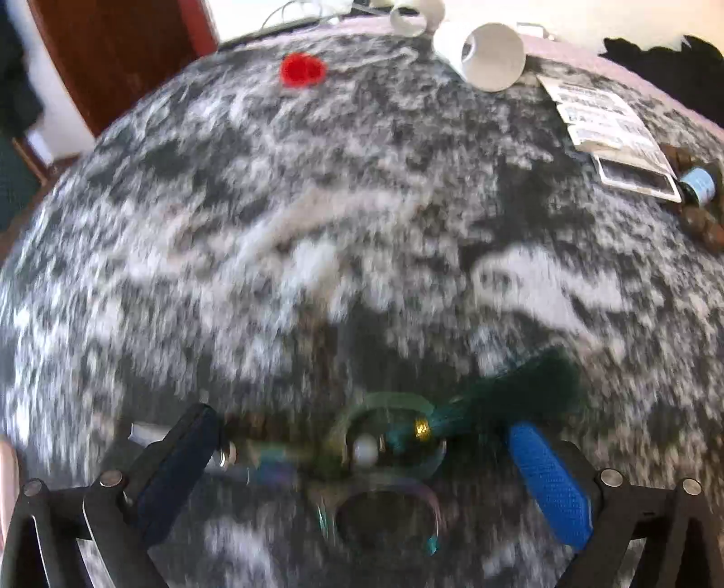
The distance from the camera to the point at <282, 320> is 11.4 cm.
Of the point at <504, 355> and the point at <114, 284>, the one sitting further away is the point at <114, 284>.
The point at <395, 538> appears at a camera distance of 7.3 cm.
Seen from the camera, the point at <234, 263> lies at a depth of 13.0 cm.
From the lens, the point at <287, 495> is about 8.2 cm away.
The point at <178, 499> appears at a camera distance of 6.2 cm.
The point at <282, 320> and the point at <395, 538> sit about 8.7 cm from each other.
